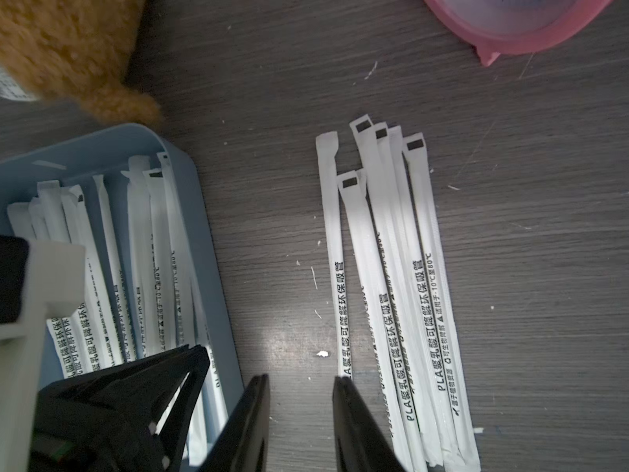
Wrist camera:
(1) Checking: how far is the blue-grey storage box @ 1,184 from my camera right now? Roughly is fine.
Solution: About 195 millimetres
(2) Give me the in-plane correction for aiming the gripper at the blue-grey storage box @ 1,184. Roughly is fine.
Solution: Left 230 millimetres / up 33 millimetres
